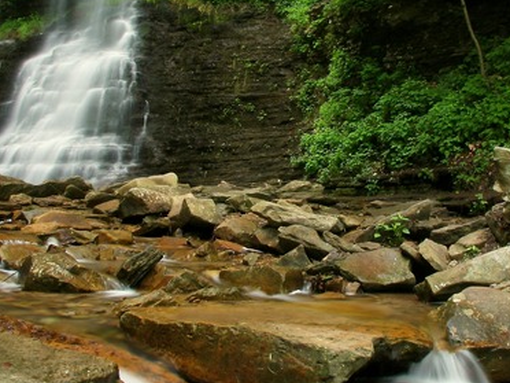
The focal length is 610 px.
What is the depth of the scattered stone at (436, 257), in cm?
544.1
